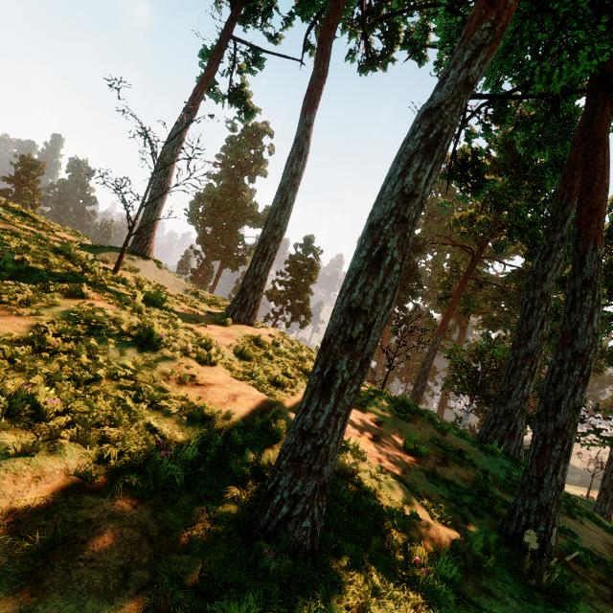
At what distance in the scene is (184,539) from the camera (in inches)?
119

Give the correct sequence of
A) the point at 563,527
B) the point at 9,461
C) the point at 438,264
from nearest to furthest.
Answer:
the point at 9,461, the point at 563,527, the point at 438,264

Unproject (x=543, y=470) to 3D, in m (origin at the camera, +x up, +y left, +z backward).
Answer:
(-3.03, -4.37, -5.65)

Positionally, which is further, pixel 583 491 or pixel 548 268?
pixel 583 491

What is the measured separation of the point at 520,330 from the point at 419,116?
40.1ft

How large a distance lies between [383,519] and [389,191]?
4423 mm

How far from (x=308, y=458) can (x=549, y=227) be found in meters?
14.9

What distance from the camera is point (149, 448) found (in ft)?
12.7

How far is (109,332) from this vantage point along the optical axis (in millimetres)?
5715

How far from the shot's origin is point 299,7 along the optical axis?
16.5 meters

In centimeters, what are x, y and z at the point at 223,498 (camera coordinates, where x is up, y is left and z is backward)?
(-233, 100, -371)

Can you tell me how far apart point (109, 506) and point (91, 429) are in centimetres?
108

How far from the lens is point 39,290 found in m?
6.46

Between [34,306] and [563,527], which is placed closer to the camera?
[34,306]

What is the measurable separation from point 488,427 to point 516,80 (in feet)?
43.3

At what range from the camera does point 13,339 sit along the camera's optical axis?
468cm

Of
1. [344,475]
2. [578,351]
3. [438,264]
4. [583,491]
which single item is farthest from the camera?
[438,264]

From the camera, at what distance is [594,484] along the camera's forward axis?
63.1 metres

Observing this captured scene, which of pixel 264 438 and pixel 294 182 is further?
pixel 294 182

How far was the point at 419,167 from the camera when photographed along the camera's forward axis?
3.36 m

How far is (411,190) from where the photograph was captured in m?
3.37

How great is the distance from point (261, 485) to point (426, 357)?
26991 millimetres

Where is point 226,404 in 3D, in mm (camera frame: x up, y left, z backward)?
(-1710, 1393, -5340)
